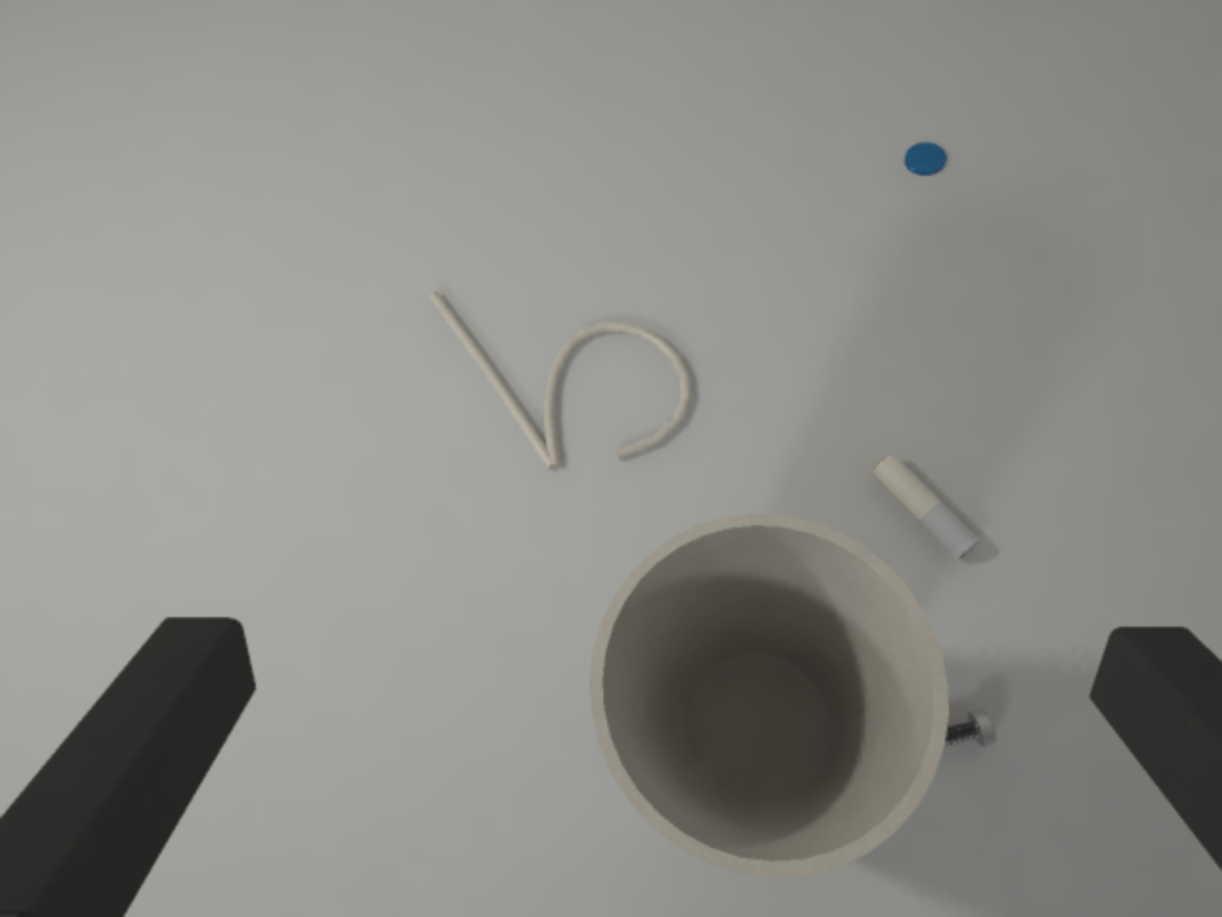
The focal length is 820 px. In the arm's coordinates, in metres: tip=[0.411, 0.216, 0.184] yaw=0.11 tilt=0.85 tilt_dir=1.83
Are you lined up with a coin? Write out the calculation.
Coin: at (925, 159)
Spot straight below the gripper: (722, 754)
Error right in the picture ≈ 0.101 m
Error up in the picture ≈ 0.252 m
Picture right, in the arm's axes = (cos(yaw), sin(yaw)) = (cos(0.11), sin(0.11)) = (0.994, 0.110)
Picture up, in the arm's axes = (-sin(yaw), cos(yaw)) = (-0.110, 0.994)
Move = error right × picture right + error up × picture up = 0.101 × (0.994, 0.110) + 0.252 × (-0.110, 0.994) = (0.073, 0.262) m
Goal = tip + move = (0.411, 0.216) + (0.073, 0.262) = (0.484, 0.478) m
Length of the move = √(0.073² + 0.262²) = 0.272 m
Lined up (within 0.02 m)? 0.272 ≥ 0.02, so no
